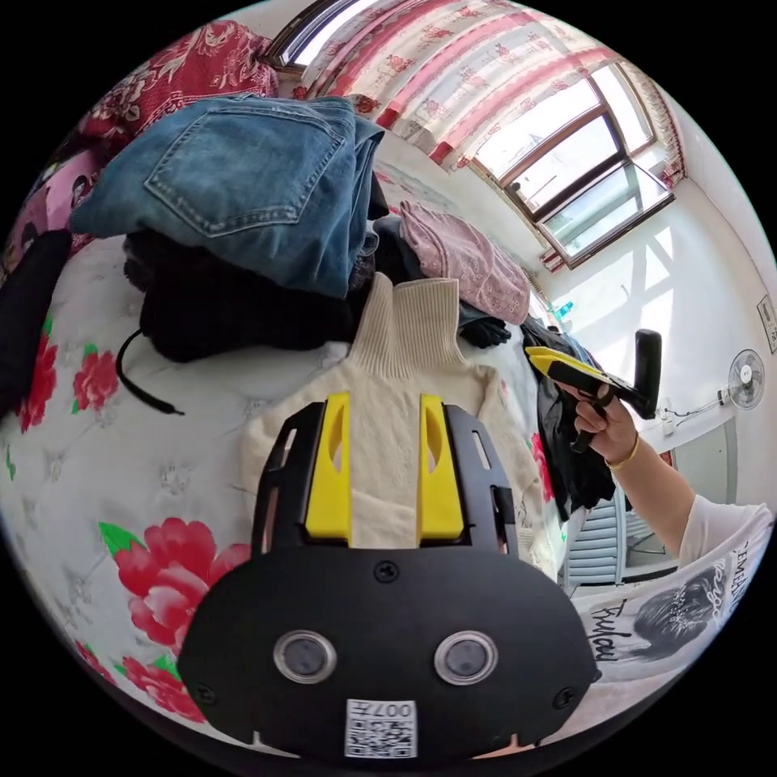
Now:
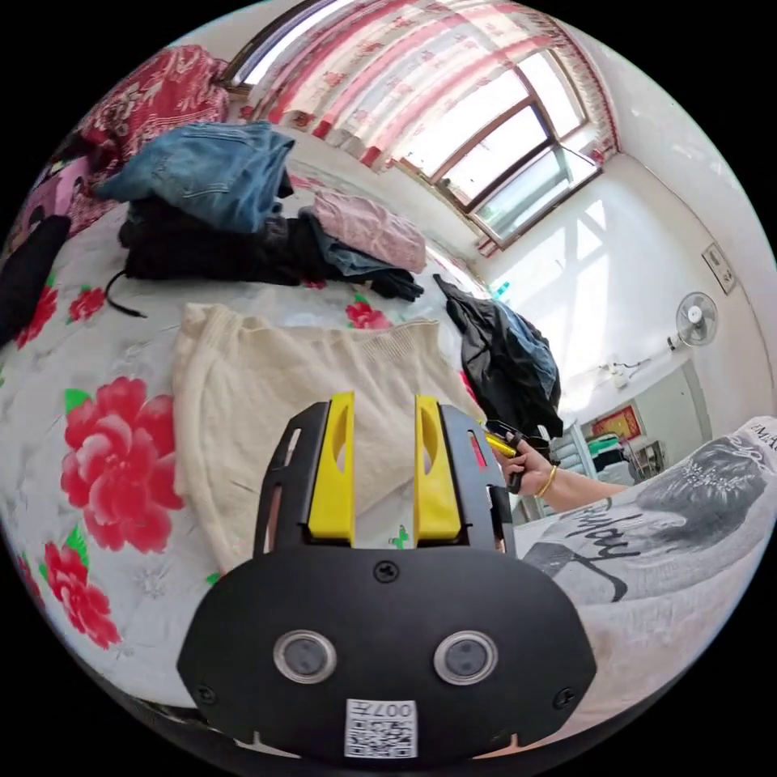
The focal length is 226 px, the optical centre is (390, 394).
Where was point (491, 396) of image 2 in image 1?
[560, 460]
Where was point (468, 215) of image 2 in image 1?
[535, 224]
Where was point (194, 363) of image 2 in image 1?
hidden
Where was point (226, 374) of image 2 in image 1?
hidden
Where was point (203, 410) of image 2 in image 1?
hidden
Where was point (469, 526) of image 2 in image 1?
on the gripper
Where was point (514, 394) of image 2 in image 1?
[577, 453]
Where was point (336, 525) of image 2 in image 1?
on the gripper
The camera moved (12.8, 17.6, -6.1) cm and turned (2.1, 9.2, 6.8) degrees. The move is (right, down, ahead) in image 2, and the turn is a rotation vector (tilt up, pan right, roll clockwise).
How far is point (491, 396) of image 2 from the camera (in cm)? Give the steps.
Same point in image 1: (560, 460)
Lens distortion: too large to triangulate
Depth by eye ≈ 74.5 cm
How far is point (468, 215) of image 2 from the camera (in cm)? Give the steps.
Same point in image 1: (535, 224)
Lens distortion: too large to triangulate
Depth by eye ≈ 197.9 cm
